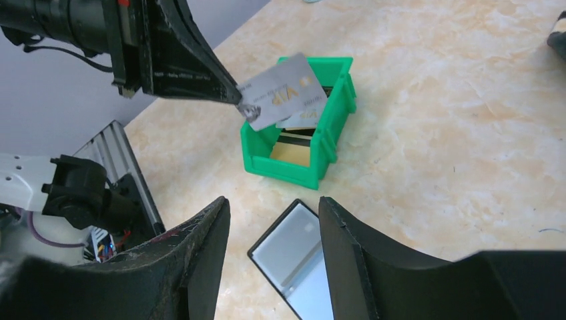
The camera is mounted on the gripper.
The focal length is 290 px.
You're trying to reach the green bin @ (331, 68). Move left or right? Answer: right
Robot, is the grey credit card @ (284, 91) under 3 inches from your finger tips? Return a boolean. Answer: false
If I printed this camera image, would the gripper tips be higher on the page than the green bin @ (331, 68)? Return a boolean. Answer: false
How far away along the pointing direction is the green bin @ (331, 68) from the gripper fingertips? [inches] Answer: 11.3
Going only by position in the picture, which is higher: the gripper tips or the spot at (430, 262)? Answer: the gripper tips
